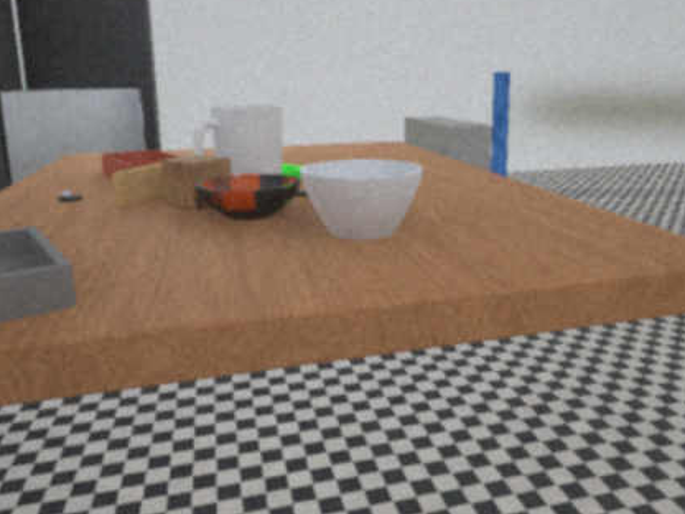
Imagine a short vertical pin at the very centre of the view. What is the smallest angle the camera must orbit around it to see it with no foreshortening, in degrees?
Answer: 17
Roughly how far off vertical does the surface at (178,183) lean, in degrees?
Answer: 0
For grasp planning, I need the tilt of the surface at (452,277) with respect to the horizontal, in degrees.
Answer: 0
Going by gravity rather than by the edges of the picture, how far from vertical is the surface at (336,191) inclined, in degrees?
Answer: 17
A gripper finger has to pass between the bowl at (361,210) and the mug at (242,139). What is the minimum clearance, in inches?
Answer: 5.8
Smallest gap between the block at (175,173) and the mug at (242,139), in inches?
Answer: 0.4
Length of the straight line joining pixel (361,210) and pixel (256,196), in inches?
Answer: 3.9
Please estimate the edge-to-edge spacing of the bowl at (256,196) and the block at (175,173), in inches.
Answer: 0.4
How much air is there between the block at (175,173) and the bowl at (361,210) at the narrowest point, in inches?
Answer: 4.6
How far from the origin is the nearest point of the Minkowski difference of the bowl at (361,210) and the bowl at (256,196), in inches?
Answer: 1.0
